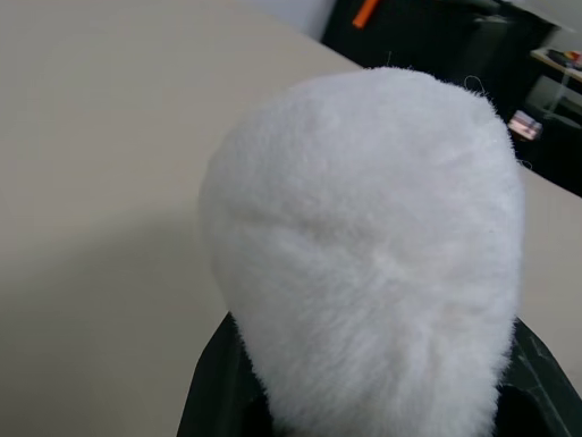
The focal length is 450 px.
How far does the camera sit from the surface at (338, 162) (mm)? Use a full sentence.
The image puts the surface at (338, 162) at a depth of 65mm.
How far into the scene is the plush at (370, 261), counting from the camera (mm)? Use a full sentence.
In this image, the depth of the plush at (370, 261) is roughly 60mm.
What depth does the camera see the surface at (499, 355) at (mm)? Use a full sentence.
From the lens, the surface at (499, 355) is about 62mm away.
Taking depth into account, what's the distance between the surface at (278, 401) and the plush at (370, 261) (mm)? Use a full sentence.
Taking depth into account, the surface at (278, 401) and the plush at (370, 261) are 23mm apart.
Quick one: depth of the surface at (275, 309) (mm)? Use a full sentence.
The surface at (275, 309) is at a depth of 63mm.
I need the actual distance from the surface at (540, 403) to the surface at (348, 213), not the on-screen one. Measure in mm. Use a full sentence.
The actual distance between the surface at (540, 403) and the surface at (348, 213) is close to 37mm.
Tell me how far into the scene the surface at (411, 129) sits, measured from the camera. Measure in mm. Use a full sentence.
The estimated depth of the surface at (411, 129) from the camera is 69mm.
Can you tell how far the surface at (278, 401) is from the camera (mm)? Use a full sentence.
The camera's distance to the surface at (278, 401) comes out to 62mm.
